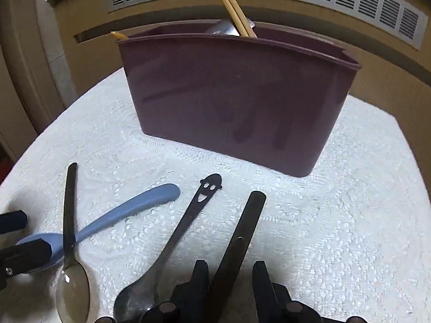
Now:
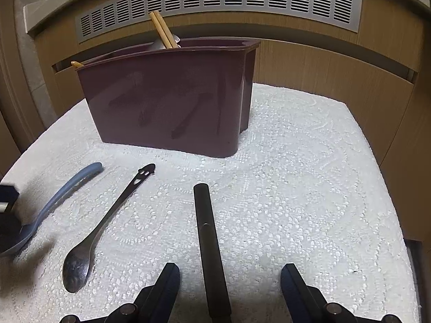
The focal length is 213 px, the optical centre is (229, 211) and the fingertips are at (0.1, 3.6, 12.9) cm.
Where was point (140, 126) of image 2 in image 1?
[197, 123]
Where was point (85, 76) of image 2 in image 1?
[130, 52]
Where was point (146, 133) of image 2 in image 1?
[205, 132]
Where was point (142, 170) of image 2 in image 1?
[205, 182]
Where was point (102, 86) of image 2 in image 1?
[151, 67]
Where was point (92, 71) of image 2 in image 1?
[140, 47]
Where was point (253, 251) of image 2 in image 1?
[337, 295]
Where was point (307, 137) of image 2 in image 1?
[373, 161]
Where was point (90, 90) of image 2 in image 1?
[134, 70]
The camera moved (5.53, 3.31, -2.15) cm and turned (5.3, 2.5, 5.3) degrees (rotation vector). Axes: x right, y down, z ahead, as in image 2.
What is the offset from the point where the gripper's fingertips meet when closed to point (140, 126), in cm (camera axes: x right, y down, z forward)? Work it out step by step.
Same point in image 1: (197, 123)
Lens distortion: too large to triangulate
Estimated depth ≈ 18.9 cm
Right of the camera ≈ -9.1 cm
Down from the camera ≈ -8.5 cm
From the fingertips = (right, down, depth) - fingertips = (-9.1, -8.5, 18.9) - (0.1, 3.6, 12.9) = (-9.2, -12.1, 6.0) cm
If I closed now, would that point be between the fingertips? no
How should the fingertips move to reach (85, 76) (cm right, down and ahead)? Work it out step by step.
Same point in image 1: (130, 52)
Lens distortion: too large to triangulate
Estimated depth ≈ 14.7 cm
Right of the camera ≈ -14.8 cm
Down from the camera ≈ -13.9 cm
From the fingertips = (right, down, depth) - fingertips = (-14.8, -13.9, 14.7) - (0.1, 3.6, 12.9) = (-14.9, -17.5, 1.8) cm
If I closed now, would that point be between the fingertips? no
